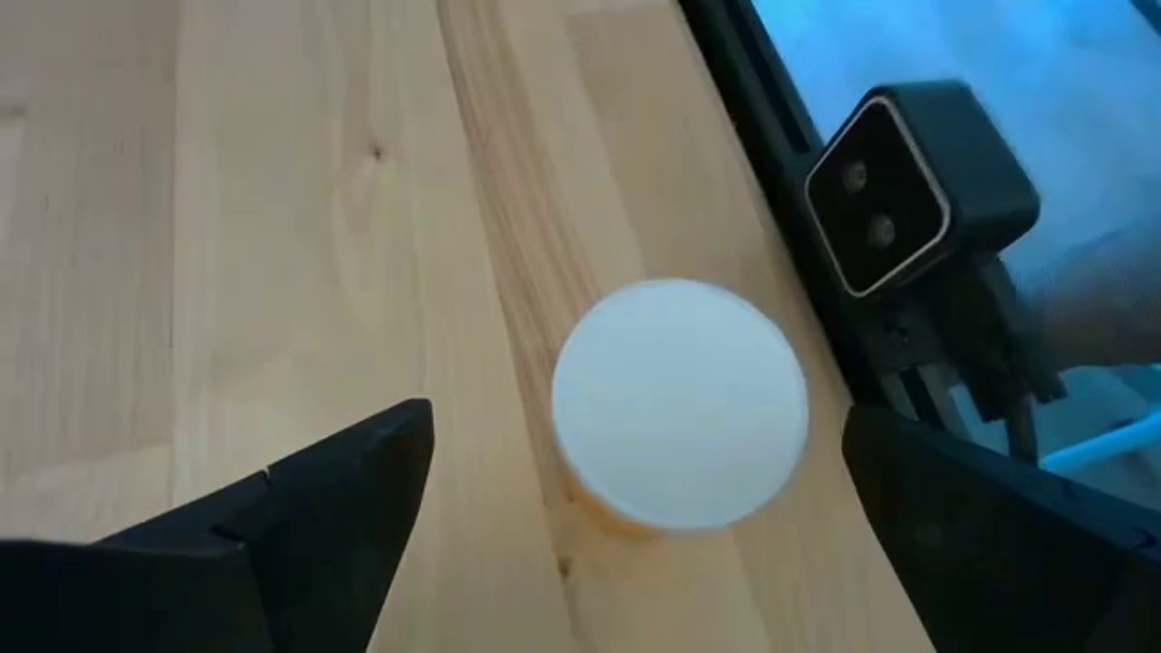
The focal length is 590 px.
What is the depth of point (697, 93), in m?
0.230
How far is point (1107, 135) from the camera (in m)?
1.144
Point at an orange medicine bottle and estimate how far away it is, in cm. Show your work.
Location: (682, 438)
Edge pixels: (552, 405), (808, 405)
Size in the image = 808 - 552 = 256 px
Real size ≈ 4.8 cm
Distance from the camera = focal length × real size / size in the image = 590 × 4.8 / 256 = 11.1 cm
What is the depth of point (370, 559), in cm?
8.3
